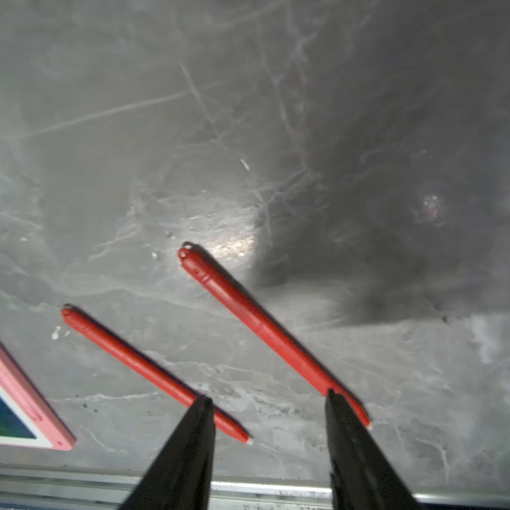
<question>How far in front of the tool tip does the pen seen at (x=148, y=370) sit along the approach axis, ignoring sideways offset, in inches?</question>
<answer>1.6 in.</answer>
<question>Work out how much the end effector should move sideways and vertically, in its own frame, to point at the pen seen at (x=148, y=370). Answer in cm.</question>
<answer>Left: 5.3 cm / down: 2.8 cm.</answer>
